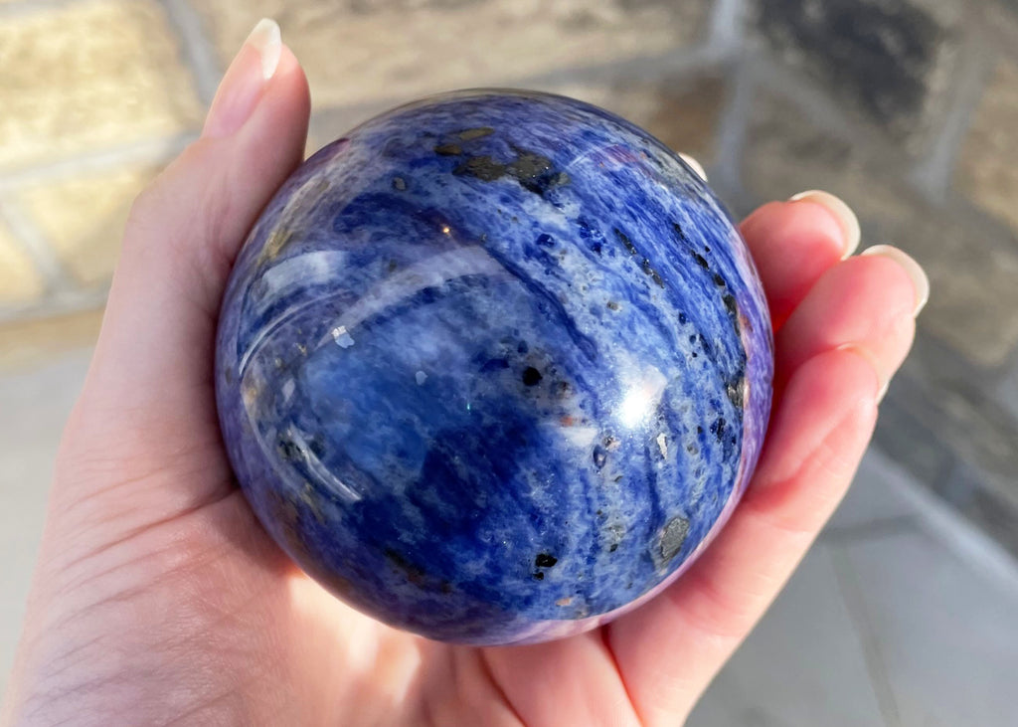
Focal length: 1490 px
### The polished sodalite sphere at column 493, row 368 — depth? Use inches. Answer in JSON.
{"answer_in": 7.5}

### How wide does the hand have to open to take the polished sodalite sphere at column 493, row 368? Use inches. Answer in JSON.
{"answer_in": 2.9}

